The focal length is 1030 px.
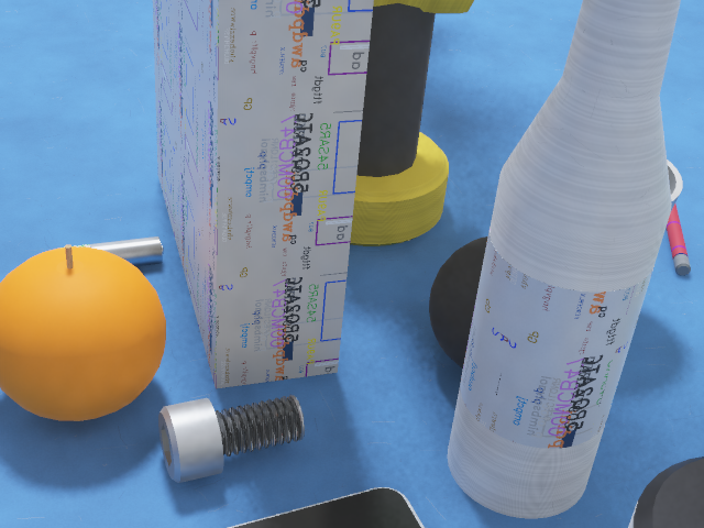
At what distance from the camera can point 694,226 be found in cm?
61.3

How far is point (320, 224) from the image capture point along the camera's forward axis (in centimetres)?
42.7

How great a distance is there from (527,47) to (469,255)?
39.9 centimetres

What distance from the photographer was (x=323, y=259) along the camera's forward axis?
1.437 feet

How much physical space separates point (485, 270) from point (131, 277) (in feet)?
0.481

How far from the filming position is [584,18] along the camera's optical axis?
0.322 meters

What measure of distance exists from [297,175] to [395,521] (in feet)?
0.462

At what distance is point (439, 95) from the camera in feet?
2.394

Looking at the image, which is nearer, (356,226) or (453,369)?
(453,369)

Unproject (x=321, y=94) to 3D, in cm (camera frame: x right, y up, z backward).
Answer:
(-1.1, 6.4, -39.2)

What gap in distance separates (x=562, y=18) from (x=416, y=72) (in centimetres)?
38.1

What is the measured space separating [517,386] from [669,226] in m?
0.258

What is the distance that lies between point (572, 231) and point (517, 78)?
0.446m

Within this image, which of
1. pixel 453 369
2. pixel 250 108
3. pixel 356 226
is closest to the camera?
pixel 250 108

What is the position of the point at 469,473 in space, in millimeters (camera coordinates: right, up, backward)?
(48, -85, -419)

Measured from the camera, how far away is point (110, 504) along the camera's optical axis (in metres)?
0.406

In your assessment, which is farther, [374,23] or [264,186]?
[374,23]

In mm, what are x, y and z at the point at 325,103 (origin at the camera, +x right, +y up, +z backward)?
(-10, 61, -395)

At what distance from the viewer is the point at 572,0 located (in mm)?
906

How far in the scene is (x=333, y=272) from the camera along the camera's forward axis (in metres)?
0.444

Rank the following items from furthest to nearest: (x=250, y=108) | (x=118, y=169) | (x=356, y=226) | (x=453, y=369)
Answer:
1. (x=118, y=169)
2. (x=356, y=226)
3. (x=453, y=369)
4. (x=250, y=108)

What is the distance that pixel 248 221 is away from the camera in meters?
0.416
